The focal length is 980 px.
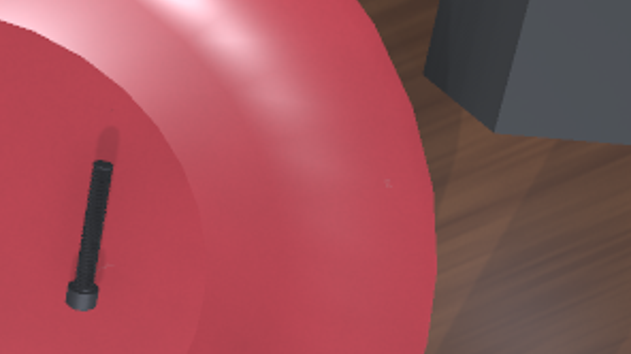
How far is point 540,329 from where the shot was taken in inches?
9.05

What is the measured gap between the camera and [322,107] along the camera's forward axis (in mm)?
175

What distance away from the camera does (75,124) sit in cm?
17.9

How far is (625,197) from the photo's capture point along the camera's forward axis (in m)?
0.221

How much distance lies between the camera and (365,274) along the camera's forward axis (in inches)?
7.48

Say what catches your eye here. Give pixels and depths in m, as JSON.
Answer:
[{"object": "bolt", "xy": [90, 242], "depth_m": 0.184}]

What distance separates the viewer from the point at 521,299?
0.225 meters

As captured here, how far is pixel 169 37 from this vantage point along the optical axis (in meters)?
0.172

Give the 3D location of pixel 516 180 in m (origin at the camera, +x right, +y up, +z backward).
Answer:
(0.043, -0.001, -0.213)

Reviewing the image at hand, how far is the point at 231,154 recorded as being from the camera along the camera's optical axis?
0.608 ft
